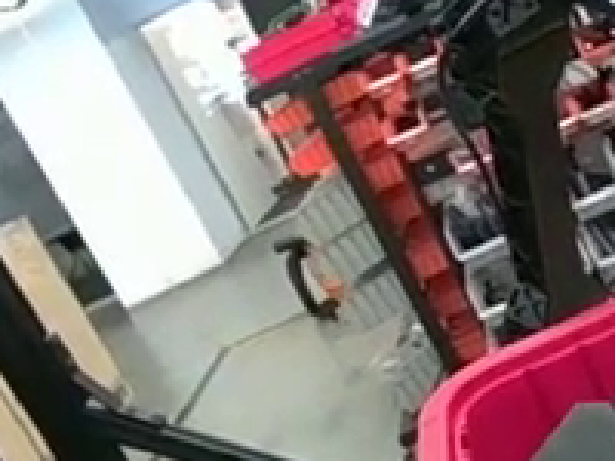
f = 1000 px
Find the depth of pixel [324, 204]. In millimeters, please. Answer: About 2877mm from the camera.
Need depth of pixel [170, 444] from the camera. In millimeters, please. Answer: Pixel [170, 444] sits about 798mm away.
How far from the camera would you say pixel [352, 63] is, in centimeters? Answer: Looks like 246.9cm.
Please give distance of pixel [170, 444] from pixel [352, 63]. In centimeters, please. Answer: Best guess: 178.1cm.
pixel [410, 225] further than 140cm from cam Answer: yes
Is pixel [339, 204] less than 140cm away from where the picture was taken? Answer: no
